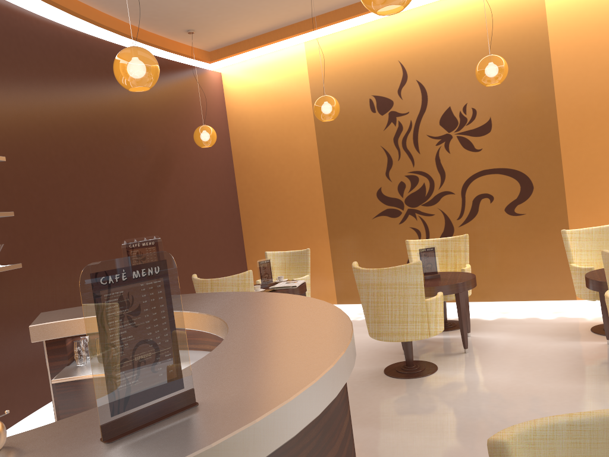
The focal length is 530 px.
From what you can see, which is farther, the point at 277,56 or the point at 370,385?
the point at 277,56

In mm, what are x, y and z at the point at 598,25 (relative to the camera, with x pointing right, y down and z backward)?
(3181, -2197, -5705)

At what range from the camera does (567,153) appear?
5.98 metres

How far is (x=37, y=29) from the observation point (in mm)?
5211

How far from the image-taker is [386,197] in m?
7.11

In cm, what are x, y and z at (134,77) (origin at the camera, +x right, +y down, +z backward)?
(-111, -98, -344)

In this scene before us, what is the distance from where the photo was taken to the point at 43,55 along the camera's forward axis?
5.25 m

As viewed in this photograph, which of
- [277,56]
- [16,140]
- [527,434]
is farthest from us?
[277,56]

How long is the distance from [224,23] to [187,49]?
0.88 metres

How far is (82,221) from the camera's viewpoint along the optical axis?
18.2 ft

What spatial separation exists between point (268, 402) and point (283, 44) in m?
6.87

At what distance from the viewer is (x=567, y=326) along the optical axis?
17.9 feet

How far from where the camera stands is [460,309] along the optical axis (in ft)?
16.3

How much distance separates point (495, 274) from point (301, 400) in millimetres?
5637

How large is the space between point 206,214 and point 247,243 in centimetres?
97

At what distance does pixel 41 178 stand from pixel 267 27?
3.60 m

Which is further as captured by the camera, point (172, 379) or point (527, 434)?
point (172, 379)

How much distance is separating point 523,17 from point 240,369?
5.92 metres

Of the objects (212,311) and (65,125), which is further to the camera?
(65,125)

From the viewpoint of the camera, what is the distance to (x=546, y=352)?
4727 millimetres

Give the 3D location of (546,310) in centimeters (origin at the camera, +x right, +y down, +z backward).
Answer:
(284, 96, -620)

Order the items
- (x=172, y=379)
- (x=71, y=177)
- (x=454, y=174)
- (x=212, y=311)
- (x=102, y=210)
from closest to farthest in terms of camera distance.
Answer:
(x=172, y=379) < (x=212, y=311) < (x=71, y=177) < (x=102, y=210) < (x=454, y=174)

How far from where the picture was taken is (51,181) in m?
5.16
